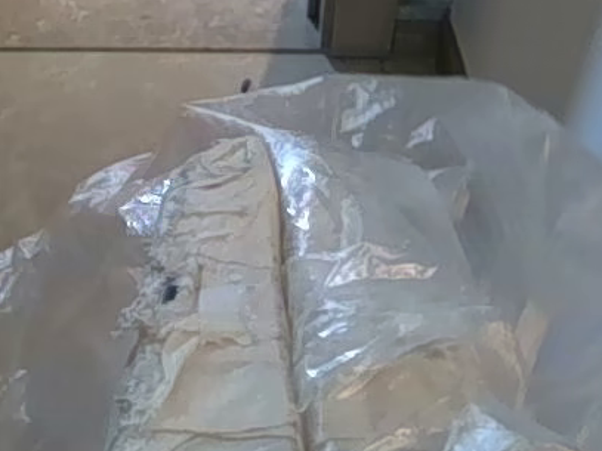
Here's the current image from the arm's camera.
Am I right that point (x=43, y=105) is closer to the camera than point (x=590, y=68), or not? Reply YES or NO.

NO

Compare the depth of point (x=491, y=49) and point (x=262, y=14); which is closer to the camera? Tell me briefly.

I'd say point (x=491, y=49).

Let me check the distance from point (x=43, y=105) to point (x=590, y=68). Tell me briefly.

About 0.631 m.

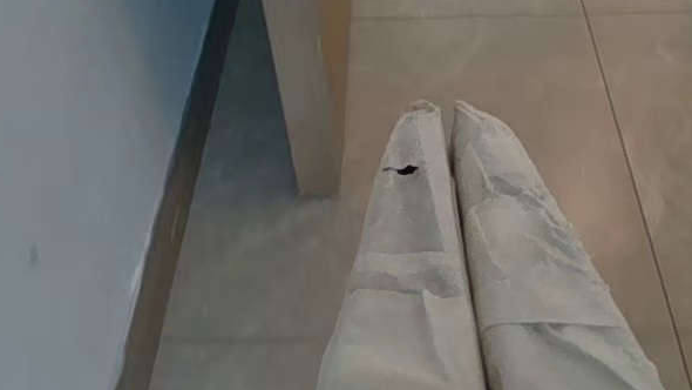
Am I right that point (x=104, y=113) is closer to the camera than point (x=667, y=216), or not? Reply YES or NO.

YES

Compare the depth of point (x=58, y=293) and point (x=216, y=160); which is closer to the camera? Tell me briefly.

I'd say point (x=58, y=293).

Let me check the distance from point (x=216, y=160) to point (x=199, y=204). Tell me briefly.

About 0.082 m.

